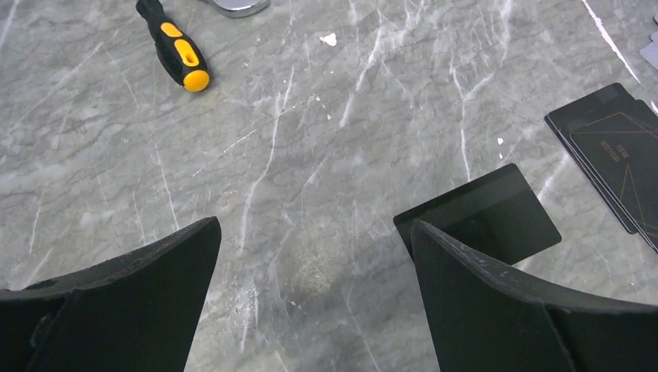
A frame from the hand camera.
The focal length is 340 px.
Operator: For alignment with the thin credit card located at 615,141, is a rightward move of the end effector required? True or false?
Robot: true
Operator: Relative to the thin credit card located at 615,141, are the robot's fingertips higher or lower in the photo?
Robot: lower
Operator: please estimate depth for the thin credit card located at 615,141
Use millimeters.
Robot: 206 millimetres
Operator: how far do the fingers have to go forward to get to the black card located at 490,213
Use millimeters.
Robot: 36 millimetres
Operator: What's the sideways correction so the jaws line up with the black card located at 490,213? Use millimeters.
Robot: right 103 millimetres
